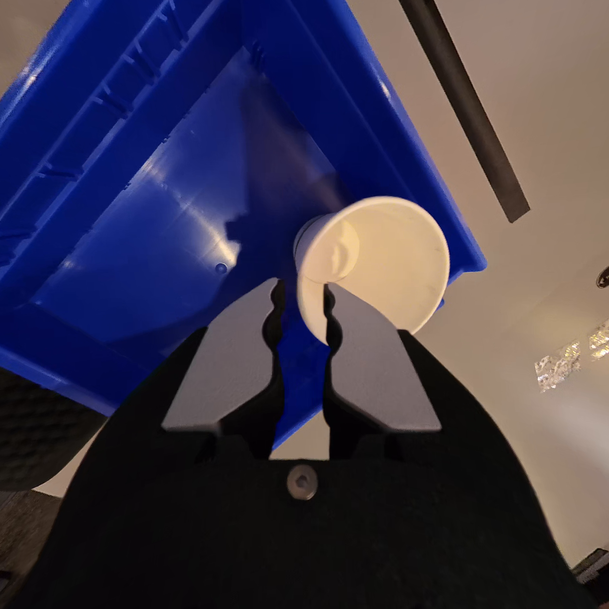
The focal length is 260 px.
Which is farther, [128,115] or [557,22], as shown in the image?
[557,22]

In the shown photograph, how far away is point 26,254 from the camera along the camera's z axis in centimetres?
16.4

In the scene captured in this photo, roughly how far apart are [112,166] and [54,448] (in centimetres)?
27.5

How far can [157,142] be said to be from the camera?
182mm

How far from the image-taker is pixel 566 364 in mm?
429

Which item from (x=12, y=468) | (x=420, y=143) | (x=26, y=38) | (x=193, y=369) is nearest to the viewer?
(x=193, y=369)

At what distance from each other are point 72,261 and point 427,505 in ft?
0.898

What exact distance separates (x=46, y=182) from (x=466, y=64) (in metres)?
0.305

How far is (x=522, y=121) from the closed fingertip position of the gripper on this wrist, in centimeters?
26.9

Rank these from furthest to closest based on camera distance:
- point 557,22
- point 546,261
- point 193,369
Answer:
point 546,261, point 557,22, point 193,369

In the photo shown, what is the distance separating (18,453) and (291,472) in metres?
0.354

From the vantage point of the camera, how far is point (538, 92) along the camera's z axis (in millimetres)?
226

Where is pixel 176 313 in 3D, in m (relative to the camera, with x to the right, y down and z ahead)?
(-0.120, 0.008, 0.240)

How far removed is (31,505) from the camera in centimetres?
115.5

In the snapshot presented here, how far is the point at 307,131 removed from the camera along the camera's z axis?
0.664ft

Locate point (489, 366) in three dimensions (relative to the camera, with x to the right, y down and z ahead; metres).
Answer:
(0.284, 0.096, 0.393)

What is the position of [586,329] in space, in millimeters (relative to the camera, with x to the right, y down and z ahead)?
(446, 39, 404)

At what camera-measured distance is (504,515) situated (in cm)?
4.8

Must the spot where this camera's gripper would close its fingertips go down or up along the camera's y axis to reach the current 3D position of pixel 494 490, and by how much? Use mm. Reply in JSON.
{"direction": "down", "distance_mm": 48}

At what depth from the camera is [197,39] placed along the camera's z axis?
0.139 meters

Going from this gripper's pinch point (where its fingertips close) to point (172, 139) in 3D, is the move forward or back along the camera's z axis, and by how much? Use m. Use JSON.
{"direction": "forward", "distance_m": 0.045}

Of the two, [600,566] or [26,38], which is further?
[600,566]

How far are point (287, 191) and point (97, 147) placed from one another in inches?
4.94

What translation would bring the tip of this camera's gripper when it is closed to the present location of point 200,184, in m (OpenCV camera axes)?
(-0.082, -0.085, 0.060)

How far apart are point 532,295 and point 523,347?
121 mm

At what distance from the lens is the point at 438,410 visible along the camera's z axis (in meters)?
0.066
